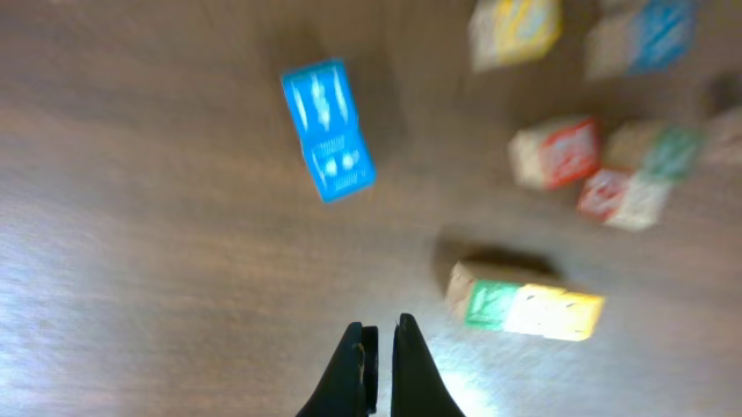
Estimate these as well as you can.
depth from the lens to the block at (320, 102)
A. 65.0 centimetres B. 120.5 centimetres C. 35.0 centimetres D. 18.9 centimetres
D.
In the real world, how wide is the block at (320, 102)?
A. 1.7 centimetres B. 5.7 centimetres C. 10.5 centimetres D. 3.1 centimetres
D.
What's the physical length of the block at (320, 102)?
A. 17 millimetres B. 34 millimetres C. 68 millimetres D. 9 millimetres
C.
